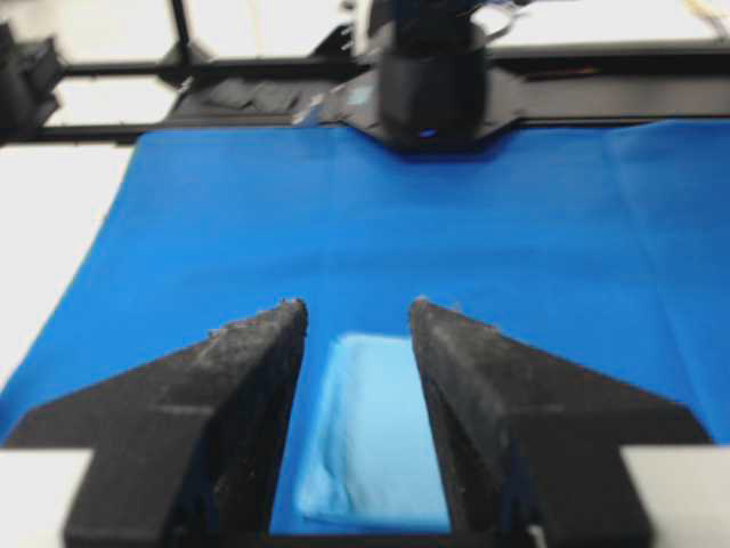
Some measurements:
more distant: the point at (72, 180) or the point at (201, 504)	point at (72, 180)
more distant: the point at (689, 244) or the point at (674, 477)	point at (689, 244)
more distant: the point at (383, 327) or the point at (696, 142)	point at (696, 142)
